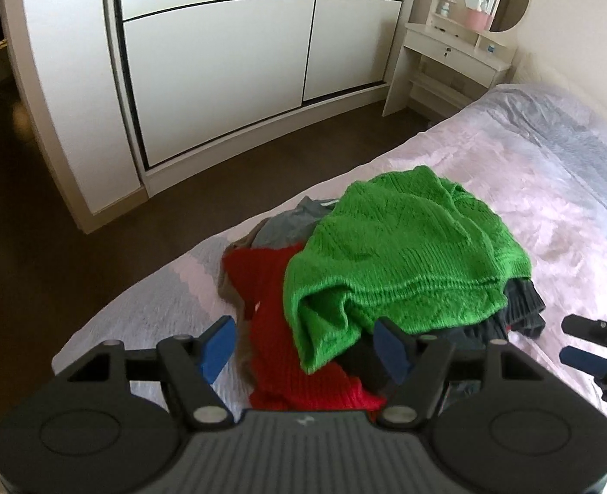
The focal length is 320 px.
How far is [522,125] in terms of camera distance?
958 mm

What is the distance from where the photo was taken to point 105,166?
111.4 centimetres

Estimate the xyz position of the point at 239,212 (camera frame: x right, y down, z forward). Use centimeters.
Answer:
(-26.9, -14.5, 133.9)

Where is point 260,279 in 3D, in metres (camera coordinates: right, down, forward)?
(-0.056, 0.043, 0.420)

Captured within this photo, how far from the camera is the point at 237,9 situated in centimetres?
103.5

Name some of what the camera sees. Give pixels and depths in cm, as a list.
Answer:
- red garment (277,326): 34.7 cm
- bed (571,210): 70.6 cm

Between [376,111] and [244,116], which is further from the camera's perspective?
[376,111]

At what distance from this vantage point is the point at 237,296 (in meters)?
0.426

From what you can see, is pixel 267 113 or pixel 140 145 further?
pixel 267 113

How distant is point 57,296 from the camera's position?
1.010 metres

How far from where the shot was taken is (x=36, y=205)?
126.5 cm

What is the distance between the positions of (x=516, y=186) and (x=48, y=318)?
1.632 meters

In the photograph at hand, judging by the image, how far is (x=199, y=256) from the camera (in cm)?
47.4

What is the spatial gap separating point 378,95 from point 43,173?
2162mm

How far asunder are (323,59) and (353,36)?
24.5 cm

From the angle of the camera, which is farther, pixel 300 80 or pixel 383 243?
pixel 300 80

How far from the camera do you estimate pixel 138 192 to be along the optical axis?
1.294m

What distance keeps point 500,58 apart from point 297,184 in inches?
53.75
